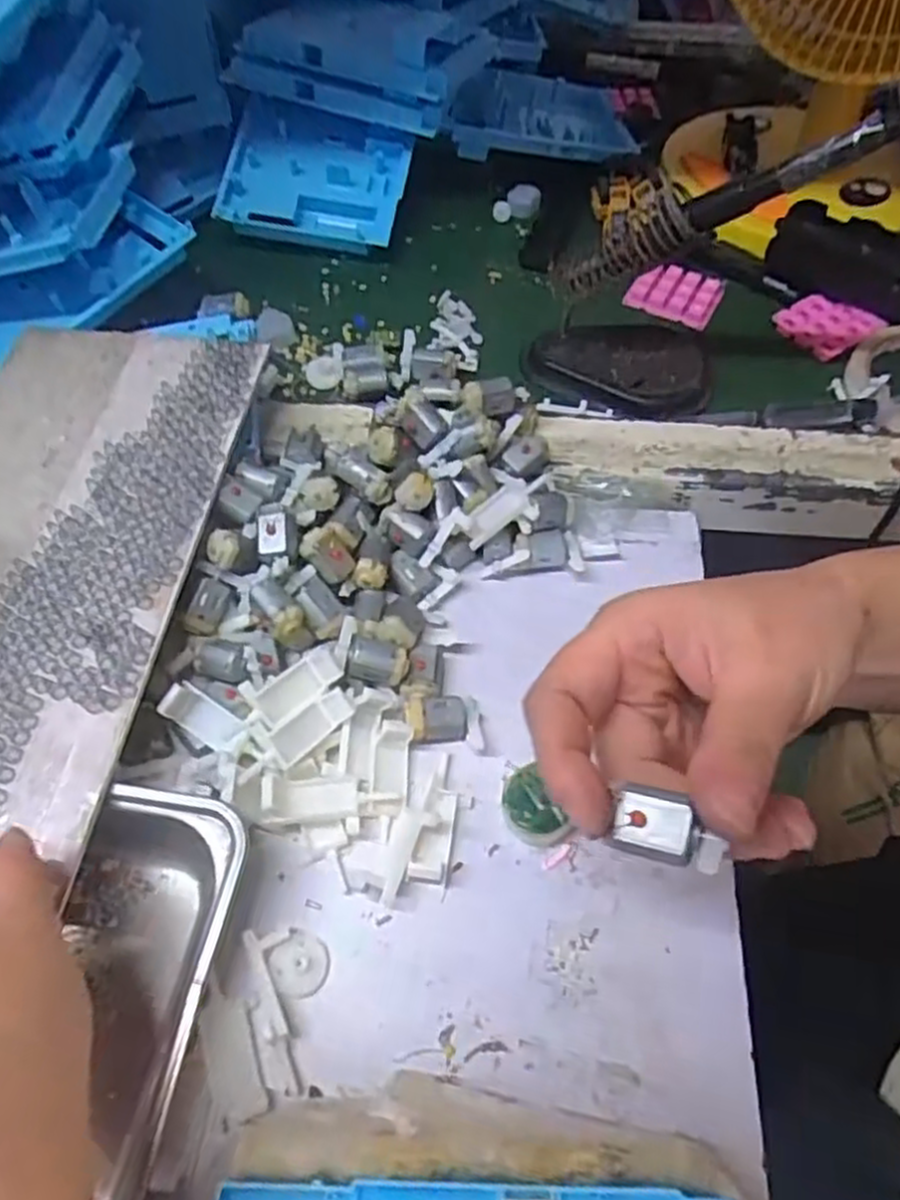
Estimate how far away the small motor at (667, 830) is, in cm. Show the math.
Opposite edges: (613, 817), (727, 846)
Real span ≈ 3.3 cm
Span in the image = √((727 - 613)² + (846 - 817)²) = 118 px
Focal length ≈ 770 px
Depth = focal length × real span / span in the image = 770 × 3.3 / 118 = 21.5 cm
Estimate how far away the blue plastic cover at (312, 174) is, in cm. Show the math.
Opposite edges: (227, 158), (399, 204)
Real span ≈ 12.8 cm
Span in the image = √((399 - 227)² + (204 - 158)²) = 178 px
Depth = focal length × real span / span in the image = 770 × 12.8 / 178 = 55.4 cm
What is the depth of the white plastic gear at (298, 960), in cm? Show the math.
Opposite edges: (298, 929), (298, 1000)
Real span ≈ 2.9 cm
Span in the image = 1000 - 929 = 71 px
Depth = focal length × real span / span in the image = 770 × 2.9 / 71 = 31.5 cm
